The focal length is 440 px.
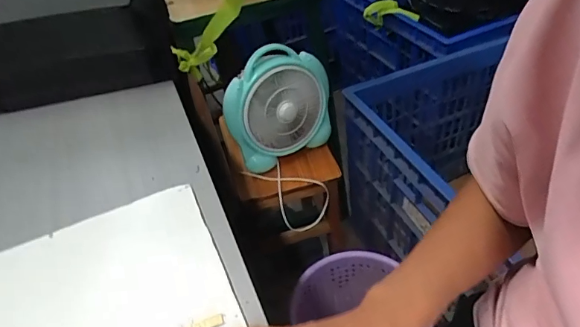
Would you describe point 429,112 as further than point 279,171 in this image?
Yes

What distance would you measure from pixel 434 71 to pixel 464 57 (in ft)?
0.382

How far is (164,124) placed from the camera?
61.9 centimetres

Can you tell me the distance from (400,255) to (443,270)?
2.595ft

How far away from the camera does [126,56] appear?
0.629m

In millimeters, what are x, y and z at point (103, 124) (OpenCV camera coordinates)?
(-255, -53, 599)

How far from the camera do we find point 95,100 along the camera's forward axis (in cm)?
63.4

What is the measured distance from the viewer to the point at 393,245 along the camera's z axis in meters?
1.125

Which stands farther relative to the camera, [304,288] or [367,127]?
[367,127]

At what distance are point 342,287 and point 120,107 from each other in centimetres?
60.2

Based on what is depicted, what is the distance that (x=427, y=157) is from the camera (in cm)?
133.2

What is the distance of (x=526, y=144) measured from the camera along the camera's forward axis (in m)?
0.271

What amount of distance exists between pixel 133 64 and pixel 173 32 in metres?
0.214

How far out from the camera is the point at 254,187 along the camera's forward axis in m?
0.892

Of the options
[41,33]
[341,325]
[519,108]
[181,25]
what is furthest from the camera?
[181,25]

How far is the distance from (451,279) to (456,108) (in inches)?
38.96

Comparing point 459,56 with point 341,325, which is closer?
point 341,325

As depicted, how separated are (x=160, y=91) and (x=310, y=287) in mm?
521

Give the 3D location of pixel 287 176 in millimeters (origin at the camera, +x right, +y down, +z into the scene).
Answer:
(-5, 28, 924)

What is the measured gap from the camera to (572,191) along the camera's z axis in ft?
0.813

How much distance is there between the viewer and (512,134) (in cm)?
27.2

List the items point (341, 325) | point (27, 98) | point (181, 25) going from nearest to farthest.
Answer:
1. point (341, 325)
2. point (27, 98)
3. point (181, 25)

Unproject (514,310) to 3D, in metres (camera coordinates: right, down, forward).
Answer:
(0.191, 0.125, 0.370)
